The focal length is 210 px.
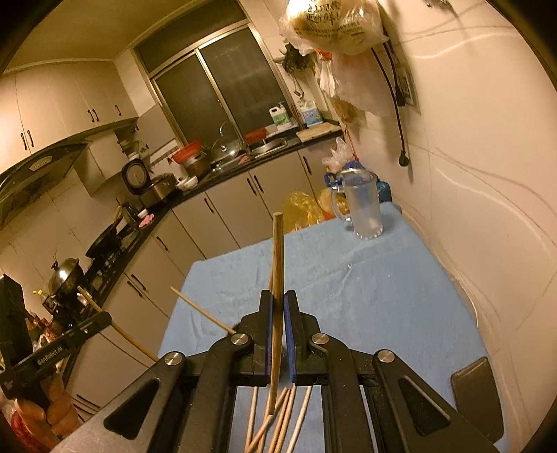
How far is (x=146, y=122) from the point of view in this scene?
5.176 feet

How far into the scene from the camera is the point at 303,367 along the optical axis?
0.067m

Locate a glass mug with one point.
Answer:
[362,206]

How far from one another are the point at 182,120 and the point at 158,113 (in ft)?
0.864

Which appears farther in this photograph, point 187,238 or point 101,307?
point 187,238

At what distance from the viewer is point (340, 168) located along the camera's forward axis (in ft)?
3.744

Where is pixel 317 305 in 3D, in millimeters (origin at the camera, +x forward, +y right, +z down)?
(415, 88, 132)

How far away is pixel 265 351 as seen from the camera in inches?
2.91

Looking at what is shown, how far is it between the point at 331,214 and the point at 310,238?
1.122ft

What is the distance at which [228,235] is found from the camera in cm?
174.0

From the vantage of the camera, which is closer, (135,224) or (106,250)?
(106,250)

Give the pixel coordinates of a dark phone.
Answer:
(475, 390)

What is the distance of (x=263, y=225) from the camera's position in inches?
66.19

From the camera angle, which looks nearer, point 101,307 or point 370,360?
point 370,360

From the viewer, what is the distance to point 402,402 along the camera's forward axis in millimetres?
43

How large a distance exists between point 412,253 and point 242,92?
190.8 cm

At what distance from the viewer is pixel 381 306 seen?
348 millimetres

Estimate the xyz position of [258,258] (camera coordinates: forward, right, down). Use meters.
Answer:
(0.619, -0.047, 0.051)

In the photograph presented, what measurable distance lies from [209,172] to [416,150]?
1690mm
